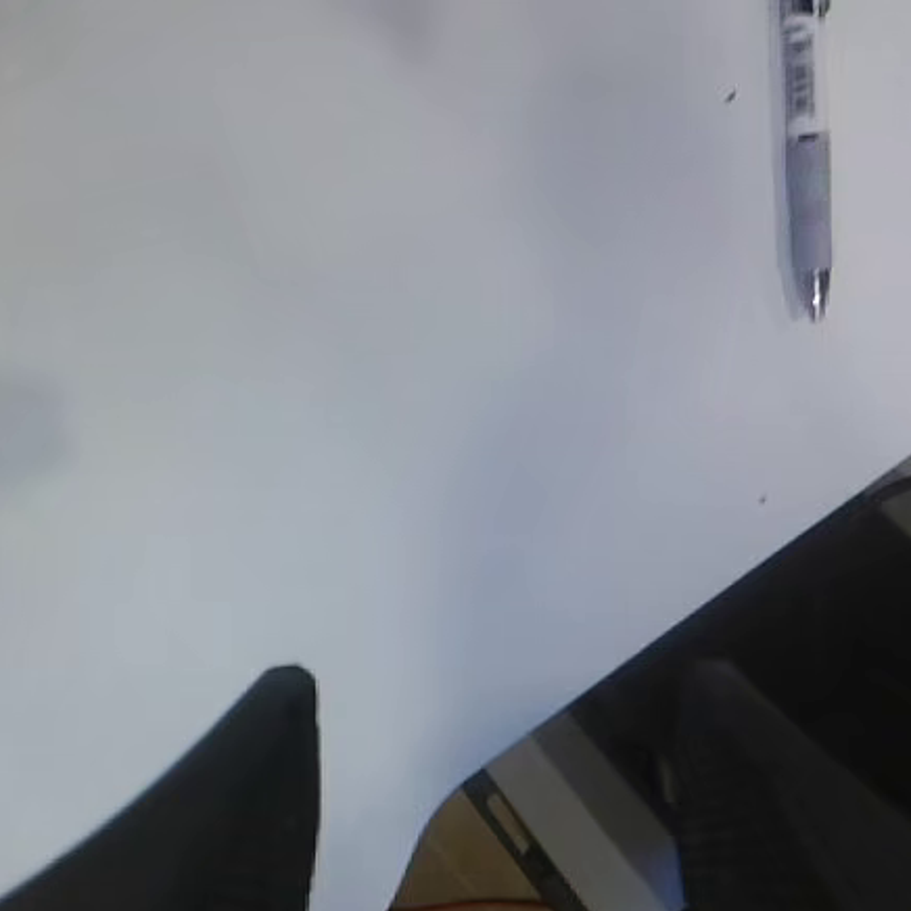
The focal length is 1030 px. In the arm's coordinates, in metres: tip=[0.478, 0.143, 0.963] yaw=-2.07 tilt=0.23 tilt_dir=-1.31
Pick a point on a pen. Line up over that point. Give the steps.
Pen: pixel (811, 270)
Going straight down, the gripper lands at: (385, 442)
Error right in the picture ≈ 0.128 m
Error up in the picture ≈ 0.050 m
Picture right, in the arm's axes = (cos(yaw), sin(yaw)) = (cos(-2.07), sin(-2.07)) = (-0.479, -0.878)
Picture up, in the arm's axes = (-sin(yaw), cos(yaw)) = (0.878, -0.479)
Move = error right · picture right + error up · picture up = 0.128 · (-0.479, -0.878) + 0.050 · (0.878, -0.479) = (-0.017, -0.136) m
New position = tip + move = (0.478, 0.143) + (-0.017, -0.136) = (0.461, 0.007) m
Distance to move = √((-0.017)² + (-0.136)²) = 0.137 m
Lined up before the move (within 0.02 m)? 0.137 ≥ 0.02, so no
